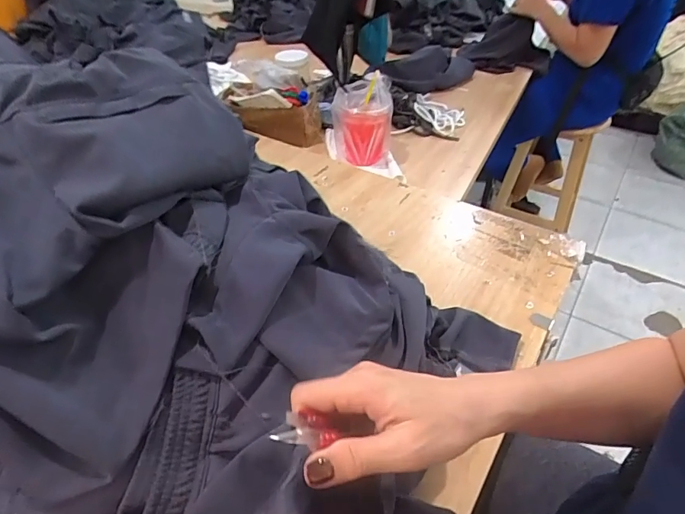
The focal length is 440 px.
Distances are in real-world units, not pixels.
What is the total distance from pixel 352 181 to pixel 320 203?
394 mm

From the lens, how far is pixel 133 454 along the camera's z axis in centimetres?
33.1

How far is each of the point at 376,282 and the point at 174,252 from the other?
197 mm

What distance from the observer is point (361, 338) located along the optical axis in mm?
406

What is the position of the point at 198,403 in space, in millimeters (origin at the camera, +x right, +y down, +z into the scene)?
(-114, 117, 351)

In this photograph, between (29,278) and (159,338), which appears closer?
(29,278)

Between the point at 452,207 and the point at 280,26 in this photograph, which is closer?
the point at 452,207

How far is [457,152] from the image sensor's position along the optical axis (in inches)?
40.10

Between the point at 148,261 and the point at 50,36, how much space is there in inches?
50.96

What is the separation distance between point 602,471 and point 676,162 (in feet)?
7.07

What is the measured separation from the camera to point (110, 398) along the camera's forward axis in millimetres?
342

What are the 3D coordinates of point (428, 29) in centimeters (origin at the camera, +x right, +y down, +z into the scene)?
(27.4, -72.7, 140.8)

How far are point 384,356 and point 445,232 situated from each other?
0.37 metres

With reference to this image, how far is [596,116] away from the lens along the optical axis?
132.9 centimetres

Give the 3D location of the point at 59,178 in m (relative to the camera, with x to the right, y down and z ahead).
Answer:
(-0.231, -0.064, 0.361)

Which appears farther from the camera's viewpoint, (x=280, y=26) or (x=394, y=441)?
(x=280, y=26)

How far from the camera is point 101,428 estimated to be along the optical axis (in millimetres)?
330

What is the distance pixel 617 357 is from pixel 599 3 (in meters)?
1.10

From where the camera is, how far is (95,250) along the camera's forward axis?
13.78 inches

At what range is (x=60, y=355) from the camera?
335mm

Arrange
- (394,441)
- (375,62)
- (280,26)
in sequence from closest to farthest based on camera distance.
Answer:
(394,441) → (375,62) → (280,26)

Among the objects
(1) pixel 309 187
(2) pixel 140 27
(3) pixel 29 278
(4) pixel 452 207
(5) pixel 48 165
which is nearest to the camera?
(3) pixel 29 278

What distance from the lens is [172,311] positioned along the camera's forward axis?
0.38 metres
